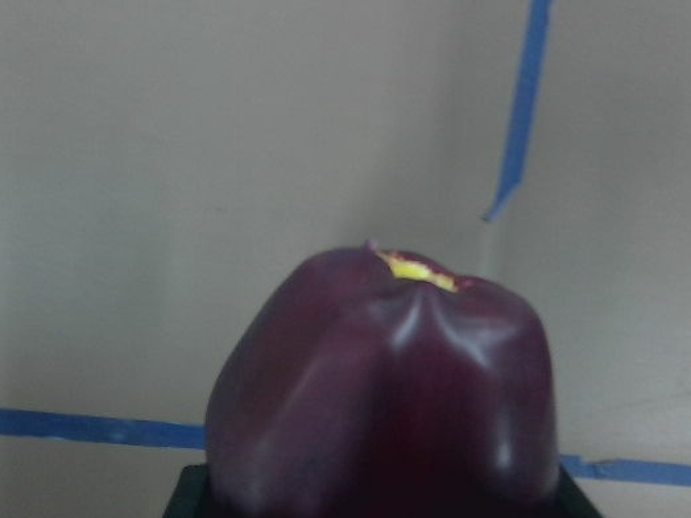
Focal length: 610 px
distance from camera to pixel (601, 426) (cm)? ~27.0 centimeters.
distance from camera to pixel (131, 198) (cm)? ~22.8 centimeters.
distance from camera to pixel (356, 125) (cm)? ~24.3 centimeters.
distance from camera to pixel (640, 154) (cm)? ~26.8 centimeters.
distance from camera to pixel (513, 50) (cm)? ~25.4 centimeters.
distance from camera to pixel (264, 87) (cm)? ~23.5 centimeters.
